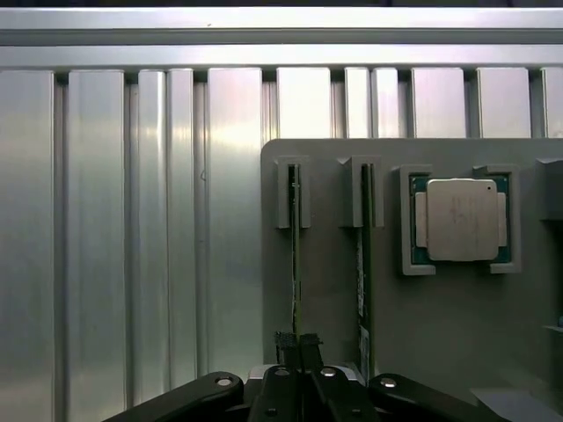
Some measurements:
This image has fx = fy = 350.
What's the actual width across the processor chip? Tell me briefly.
I'd put it at 5.1 cm.
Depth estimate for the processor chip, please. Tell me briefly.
Close to 17.8 cm.
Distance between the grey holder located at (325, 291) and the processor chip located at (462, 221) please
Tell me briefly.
About 8.0 cm, straight-line.
